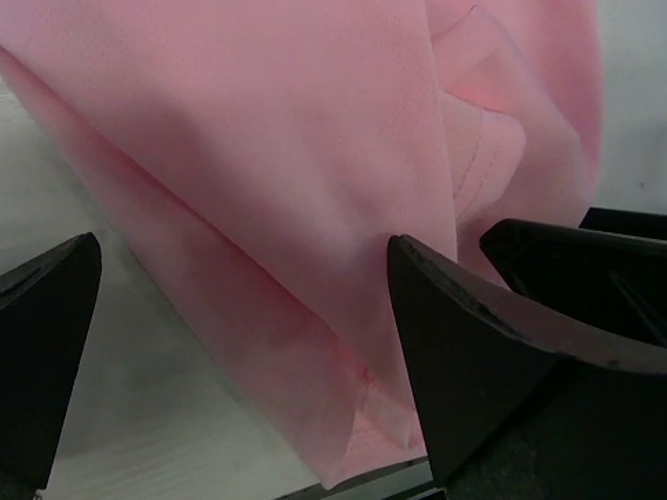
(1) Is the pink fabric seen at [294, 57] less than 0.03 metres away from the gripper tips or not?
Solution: No
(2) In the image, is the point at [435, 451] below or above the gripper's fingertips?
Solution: Below
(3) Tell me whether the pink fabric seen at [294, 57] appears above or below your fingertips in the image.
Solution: Above
